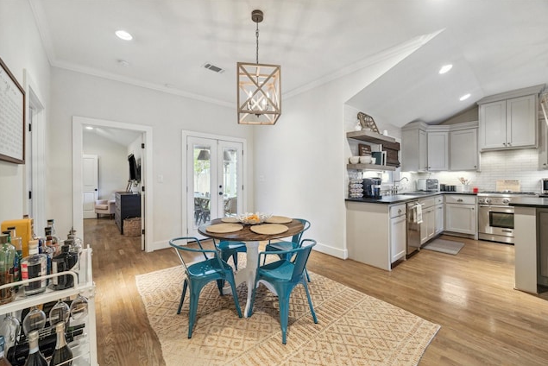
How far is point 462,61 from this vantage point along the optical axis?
3.35 metres

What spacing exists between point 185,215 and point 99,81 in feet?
8.20

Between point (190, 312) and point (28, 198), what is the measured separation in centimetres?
189

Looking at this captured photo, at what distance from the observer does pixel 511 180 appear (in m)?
4.61

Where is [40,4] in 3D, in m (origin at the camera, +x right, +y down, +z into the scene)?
(-2.18, -1.67, 2.13)

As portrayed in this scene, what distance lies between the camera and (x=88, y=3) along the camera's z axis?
2133 mm

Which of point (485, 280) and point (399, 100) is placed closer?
point (485, 280)

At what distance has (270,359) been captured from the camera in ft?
5.16

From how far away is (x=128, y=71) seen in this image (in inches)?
136

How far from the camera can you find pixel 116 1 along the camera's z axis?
2.10 metres

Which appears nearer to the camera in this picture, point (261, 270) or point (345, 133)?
point (261, 270)

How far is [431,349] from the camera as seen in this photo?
65.8 inches

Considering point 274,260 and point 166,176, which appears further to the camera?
point 166,176

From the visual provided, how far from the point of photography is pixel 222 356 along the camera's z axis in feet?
5.25

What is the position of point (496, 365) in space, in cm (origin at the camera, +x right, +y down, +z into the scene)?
(148, 122, 153)

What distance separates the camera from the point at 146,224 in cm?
387

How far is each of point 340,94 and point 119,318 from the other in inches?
151

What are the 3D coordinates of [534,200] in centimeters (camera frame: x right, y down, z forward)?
(305, 21, 268)

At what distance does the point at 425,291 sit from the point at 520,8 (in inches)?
122

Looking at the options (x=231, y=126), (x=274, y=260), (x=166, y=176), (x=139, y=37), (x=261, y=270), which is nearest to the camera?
(x=261, y=270)

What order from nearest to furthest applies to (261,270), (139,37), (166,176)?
(261,270) < (139,37) < (166,176)

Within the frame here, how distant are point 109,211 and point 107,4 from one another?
6.56 metres

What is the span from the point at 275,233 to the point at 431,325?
1.51 m
